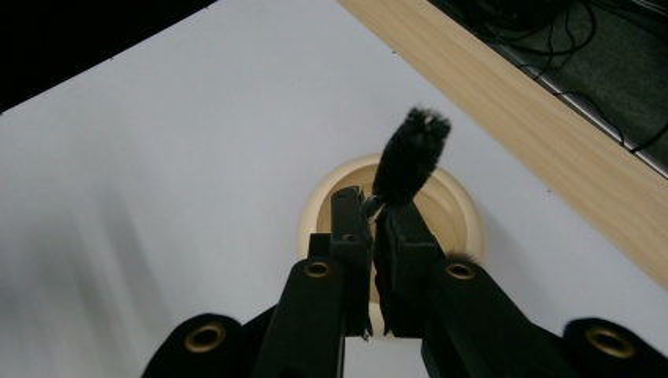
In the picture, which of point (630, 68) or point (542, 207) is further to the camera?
point (630, 68)

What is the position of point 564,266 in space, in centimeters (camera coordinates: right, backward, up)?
(17.4, -25.6, -5.9)

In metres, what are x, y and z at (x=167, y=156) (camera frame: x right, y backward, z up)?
(-0.161, -0.331, 0.031)

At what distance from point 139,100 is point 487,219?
363mm

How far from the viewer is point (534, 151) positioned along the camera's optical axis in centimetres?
32.4

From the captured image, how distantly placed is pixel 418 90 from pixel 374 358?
0.24 metres

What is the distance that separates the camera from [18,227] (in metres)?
0.31

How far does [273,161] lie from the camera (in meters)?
0.32

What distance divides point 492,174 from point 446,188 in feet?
0.42

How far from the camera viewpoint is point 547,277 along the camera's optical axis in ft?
0.83

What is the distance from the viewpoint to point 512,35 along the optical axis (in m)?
1.28

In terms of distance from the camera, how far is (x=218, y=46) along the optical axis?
1.264 feet

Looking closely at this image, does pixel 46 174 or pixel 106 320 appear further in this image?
pixel 46 174

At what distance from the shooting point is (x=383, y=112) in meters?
0.33

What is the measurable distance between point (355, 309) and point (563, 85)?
4.583 ft

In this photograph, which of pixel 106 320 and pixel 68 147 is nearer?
pixel 106 320

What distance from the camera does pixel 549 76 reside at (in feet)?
3.91

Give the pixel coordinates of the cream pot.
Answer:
[463,208]

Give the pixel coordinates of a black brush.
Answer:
[410, 158]
